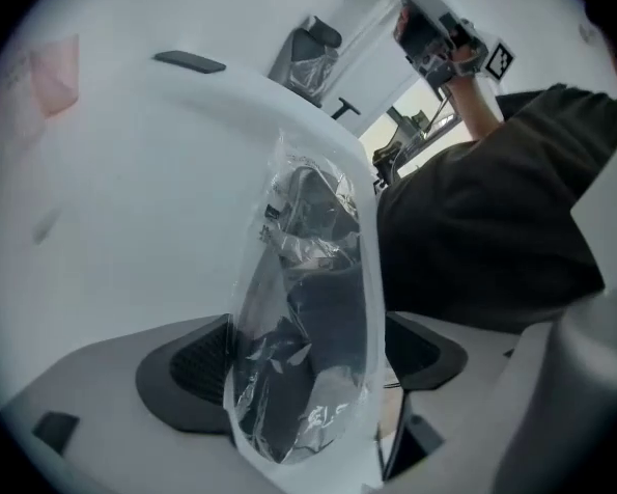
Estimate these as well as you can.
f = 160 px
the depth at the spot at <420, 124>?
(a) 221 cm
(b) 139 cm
(b) 139 cm
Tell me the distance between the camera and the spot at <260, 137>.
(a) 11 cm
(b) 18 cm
(b) 18 cm
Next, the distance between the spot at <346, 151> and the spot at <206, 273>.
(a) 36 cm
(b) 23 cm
(a) 36 cm
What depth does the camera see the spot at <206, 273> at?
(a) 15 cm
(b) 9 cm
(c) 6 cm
(b) 9 cm
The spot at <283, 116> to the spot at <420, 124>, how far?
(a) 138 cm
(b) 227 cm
(b) 227 cm
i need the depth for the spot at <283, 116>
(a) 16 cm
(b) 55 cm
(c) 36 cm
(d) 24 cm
(d) 24 cm
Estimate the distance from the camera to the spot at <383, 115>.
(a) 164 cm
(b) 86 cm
(a) 164 cm
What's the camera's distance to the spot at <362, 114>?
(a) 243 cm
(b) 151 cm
(b) 151 cm
